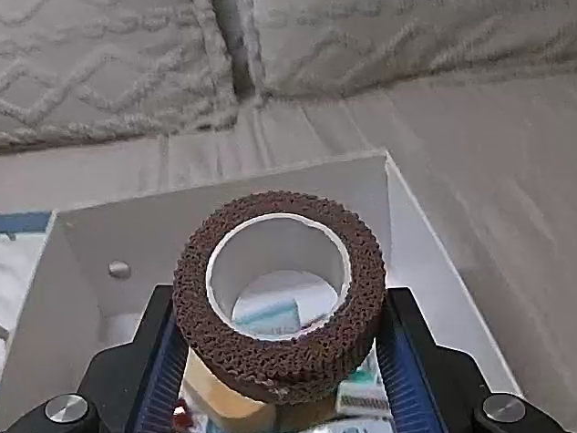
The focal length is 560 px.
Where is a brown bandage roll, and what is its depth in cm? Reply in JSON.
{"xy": [296, 368], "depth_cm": 9.7}
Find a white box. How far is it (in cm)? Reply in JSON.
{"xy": [78, 311], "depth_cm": 40.4}
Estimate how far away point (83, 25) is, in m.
0.752
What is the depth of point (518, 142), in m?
0.644
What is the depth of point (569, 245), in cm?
47.3
